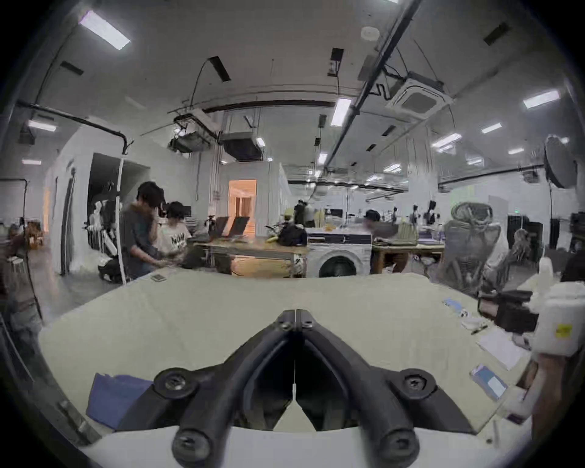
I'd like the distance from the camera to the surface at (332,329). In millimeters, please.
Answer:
553 millimeters
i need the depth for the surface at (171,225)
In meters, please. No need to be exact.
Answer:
1.69 meters
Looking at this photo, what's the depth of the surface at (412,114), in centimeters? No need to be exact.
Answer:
246 centimeters
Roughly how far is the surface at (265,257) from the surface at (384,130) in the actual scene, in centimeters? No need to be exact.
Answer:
775 centimeters
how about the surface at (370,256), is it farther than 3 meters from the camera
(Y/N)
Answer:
N
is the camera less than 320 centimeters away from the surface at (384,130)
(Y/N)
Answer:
N
